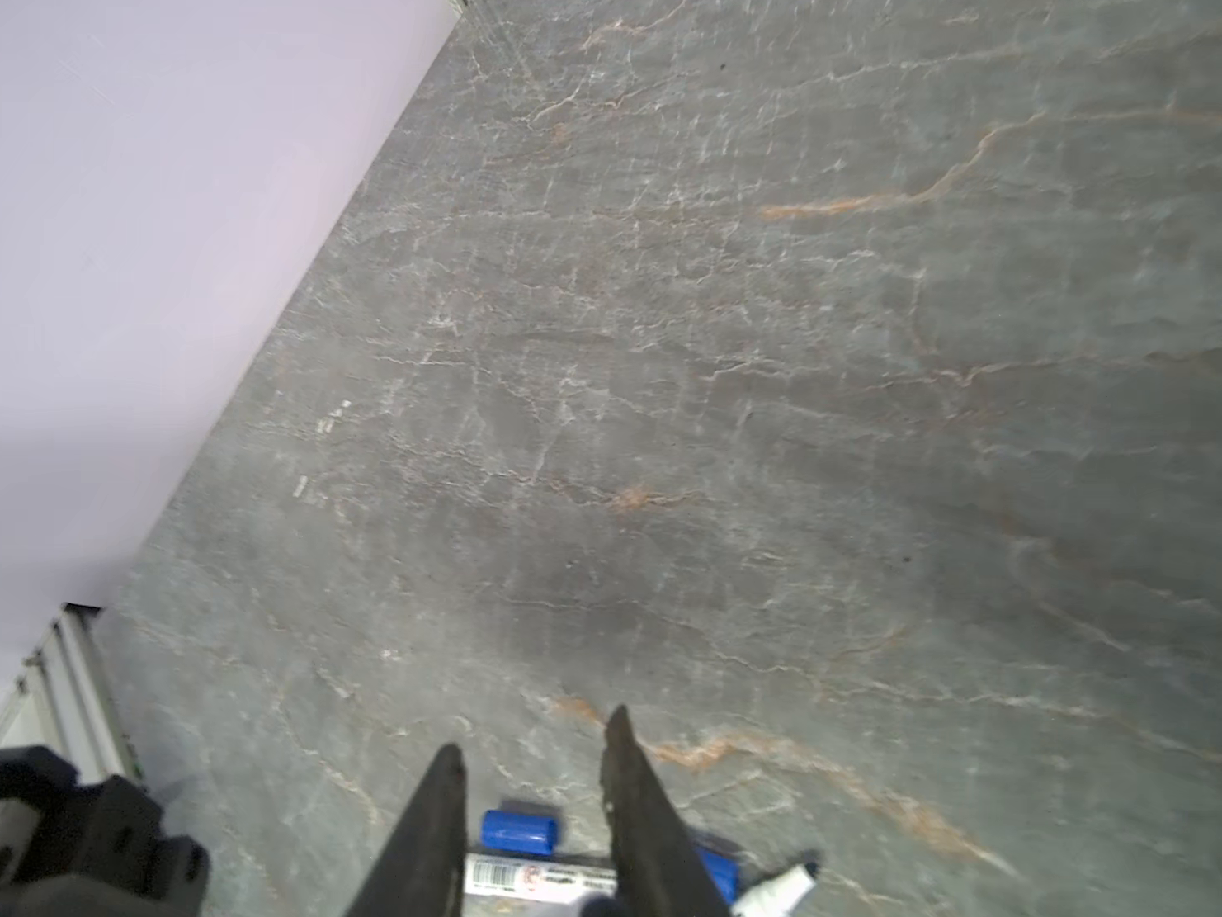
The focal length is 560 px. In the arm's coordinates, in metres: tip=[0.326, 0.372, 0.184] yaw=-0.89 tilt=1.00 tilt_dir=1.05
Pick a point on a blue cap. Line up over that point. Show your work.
Blue cap: pixel (510, 832)
Spot straight below the gripper: (739, 750)
Offset right in the picture ≈ -0.104 m
Offset up in the picture ≈ -0.032 m
Picture right, in the arm's axes = (cos(yaw), sin(yaw)) = (cos(-0.89), sin(-0.89)) = (0.629, -0.777)
Picture up, in the arm's axes = (-sin(yaw), cos(yaw)) = (0.777, 0.629)
Move = offset right × picture right + offset up × picture up = -0.104 × (0.629, -0.777) + (-0.032) × (0.777, 0.629) = (-0.090, 0.061) m
Goal = tip + move = (0.326, 0.372) + (-0.090, 0.061) = (0.236, 0.433) m
Distance to move = √((-0.090)² + 0.061²) = 0.109 m
Lined up before moving (within 0.02 m)? 0.109 ≥ 0.02, so no
